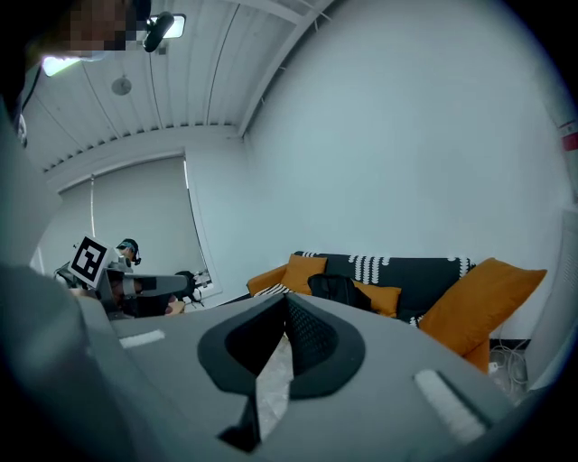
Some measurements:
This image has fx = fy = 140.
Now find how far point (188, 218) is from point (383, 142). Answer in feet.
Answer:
7.9
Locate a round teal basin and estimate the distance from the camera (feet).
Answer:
Not found.
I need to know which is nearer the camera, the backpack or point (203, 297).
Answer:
backpack
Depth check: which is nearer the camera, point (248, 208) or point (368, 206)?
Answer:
point (368, 206)
